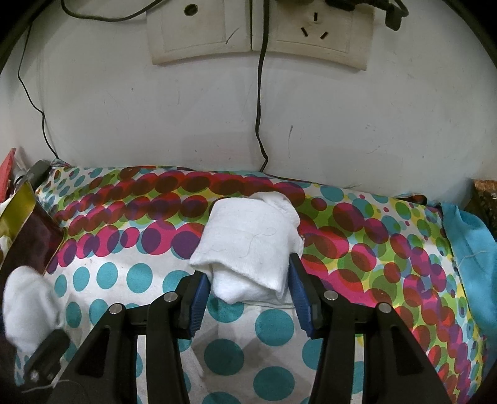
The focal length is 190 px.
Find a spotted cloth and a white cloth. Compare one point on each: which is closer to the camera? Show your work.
Spotted cloth: pixel (135, 223), depth ≈ 15.2 cm
White cloth: pixel (249, 239), depth ≈ 9.5 cm
Compare the depths: 9.5 < 15.2
Closer to the camera: white cloth
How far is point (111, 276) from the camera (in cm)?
11.8
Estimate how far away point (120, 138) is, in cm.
17.9
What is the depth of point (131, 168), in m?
0.201
